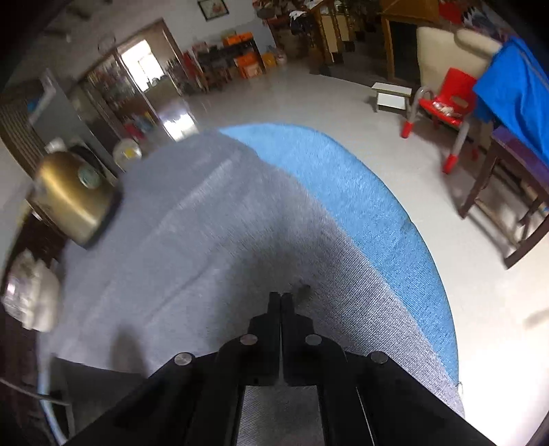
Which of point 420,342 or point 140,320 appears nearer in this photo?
point 420,342

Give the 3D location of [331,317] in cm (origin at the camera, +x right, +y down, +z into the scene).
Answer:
(3.9, 5.5, 14.6)

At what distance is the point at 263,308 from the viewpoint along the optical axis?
0.166 meters

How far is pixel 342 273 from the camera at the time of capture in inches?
6.10

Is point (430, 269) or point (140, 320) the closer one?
point (430, 269)

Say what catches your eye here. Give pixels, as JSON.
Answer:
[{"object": "red chair", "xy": [449, 99]}]

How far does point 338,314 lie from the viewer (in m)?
0.144

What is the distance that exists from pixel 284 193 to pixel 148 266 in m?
0.193

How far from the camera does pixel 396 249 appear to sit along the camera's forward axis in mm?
157

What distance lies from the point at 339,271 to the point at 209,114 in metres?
2.678

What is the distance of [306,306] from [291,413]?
8.6 cm

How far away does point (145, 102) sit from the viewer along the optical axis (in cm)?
270.5

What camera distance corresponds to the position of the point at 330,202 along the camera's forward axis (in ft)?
0.620

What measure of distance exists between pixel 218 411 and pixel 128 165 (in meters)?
2.486

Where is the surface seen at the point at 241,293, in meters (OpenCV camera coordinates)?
(-0.032, 0.044, 0.179)

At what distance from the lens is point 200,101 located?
8.861 ft

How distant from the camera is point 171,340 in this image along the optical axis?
0.173 m
